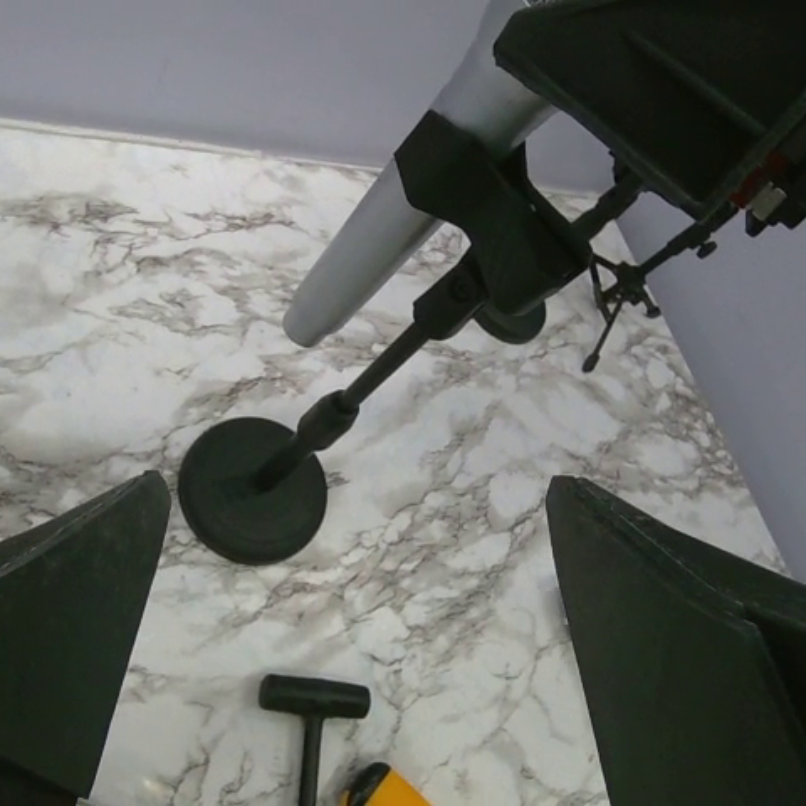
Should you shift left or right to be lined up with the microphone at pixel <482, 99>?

Right for the microphone at pixel <482, 99>.

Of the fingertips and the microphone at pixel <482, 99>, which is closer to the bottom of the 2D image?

The fingertips are nearer the bottom of the 2D image than the microphone at pixel <482, 99>.

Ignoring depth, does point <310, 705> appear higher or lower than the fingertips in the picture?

Point <310, 705> is lower in the picture.

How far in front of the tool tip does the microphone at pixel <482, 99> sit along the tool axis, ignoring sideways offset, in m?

About 0.138m.

